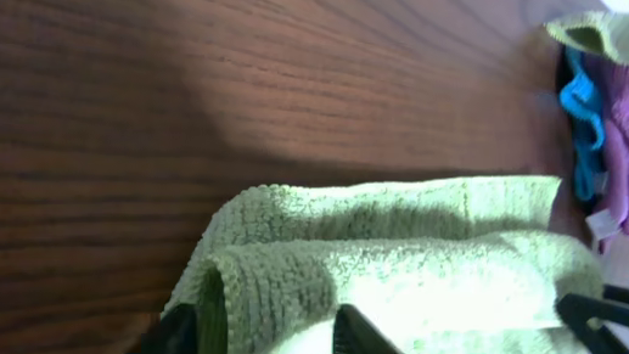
### Homework: in the wrist camera image, how far above or below the gripper axis is the green cloth located at x=607, y=34? Reply in plain English.
Aligning the fingers with the green cloth located at x=607, y=34, as seen in the wrist camera, takes a vertical move of 40 mm up.

### What distance along the pointing axis separates the jaws from the green cloth located at x=607, y=34? Reply in plain English.
The along-axis distance from the fingertips to the green cloth located at x=607, y=34 works out to 280 mm.

### Is the green cloth located at x=607, y=34 located at the right of the gripper, in this picture? Write 1 for yes and 0 for no.
1

